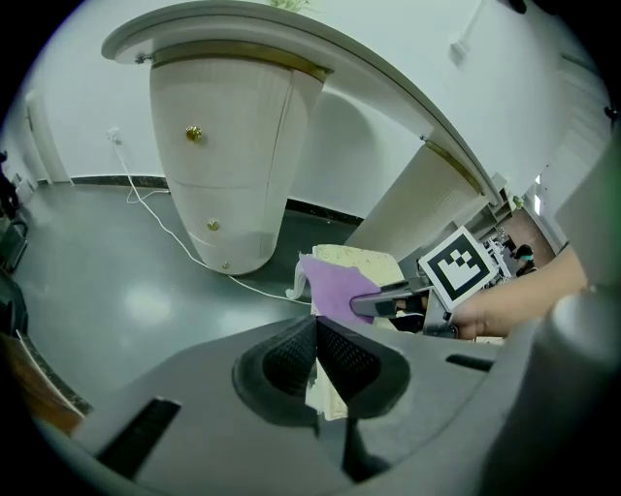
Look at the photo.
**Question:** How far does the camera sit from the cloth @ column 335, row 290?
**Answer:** Approximately 23.2 centimeters.

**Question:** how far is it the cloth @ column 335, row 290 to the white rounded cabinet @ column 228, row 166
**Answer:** Approximately 28.7 centimeters.

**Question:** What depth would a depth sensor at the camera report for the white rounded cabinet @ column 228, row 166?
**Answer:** Approximately 22.3 centimeters.

